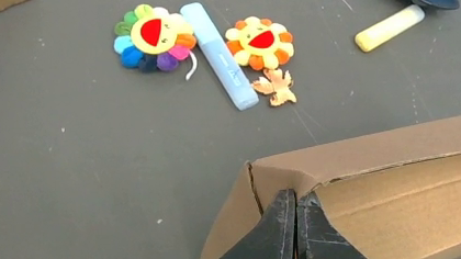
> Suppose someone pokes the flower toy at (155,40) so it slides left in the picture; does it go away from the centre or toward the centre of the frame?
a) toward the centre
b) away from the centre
b
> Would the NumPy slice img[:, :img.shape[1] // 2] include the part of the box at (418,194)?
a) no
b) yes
a
